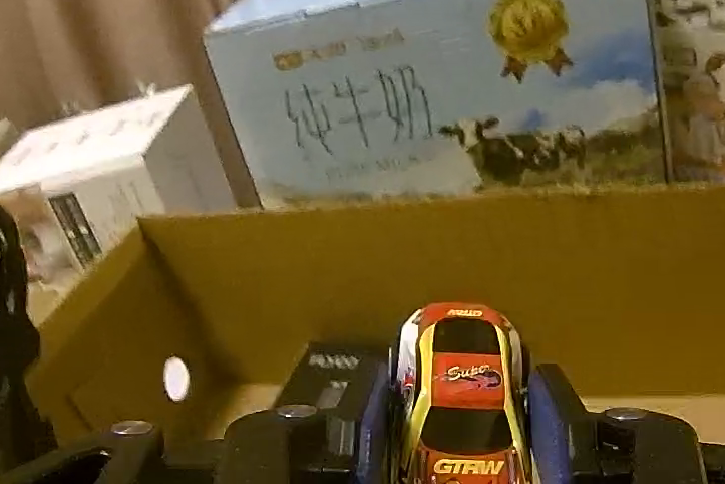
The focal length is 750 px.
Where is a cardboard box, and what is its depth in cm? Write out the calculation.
Position in the image: (440, 65)
Endpoints: (220, 91), (651, 46)
Apparent size = sqrt((651 - 220)**2 + (91 - 46)**2) = 433 px
True size ~ 26.9 cm
Distance = focal length * true size / apparent size = 750 * 26.9 / 433 = 46.6 cm
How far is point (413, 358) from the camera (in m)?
0.14
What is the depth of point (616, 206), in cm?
31.7
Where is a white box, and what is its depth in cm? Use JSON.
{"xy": [78, 183], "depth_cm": 48.7}
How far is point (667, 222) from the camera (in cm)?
31.4
